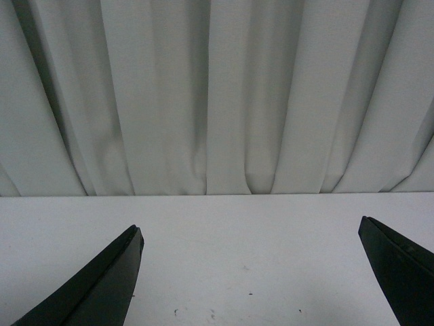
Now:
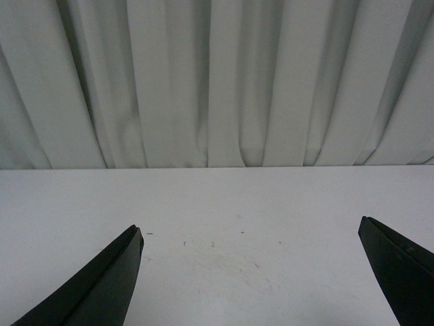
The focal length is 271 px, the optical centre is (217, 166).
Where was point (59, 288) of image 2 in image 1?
on the gripper
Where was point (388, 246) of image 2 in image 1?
on the gripper
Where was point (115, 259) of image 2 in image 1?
on the gripper
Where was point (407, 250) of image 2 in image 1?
on the gripper
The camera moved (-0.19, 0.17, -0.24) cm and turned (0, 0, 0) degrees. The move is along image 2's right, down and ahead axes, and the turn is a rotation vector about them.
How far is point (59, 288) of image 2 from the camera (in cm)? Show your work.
Same point in image 1: it moves with the camera, so can't triangulate
Depth ≈ 6.7 cm
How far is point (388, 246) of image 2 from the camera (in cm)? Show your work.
Same point in image 1: it moves with the camera, so can't triangulate
Depth ≈ 8.4 cm
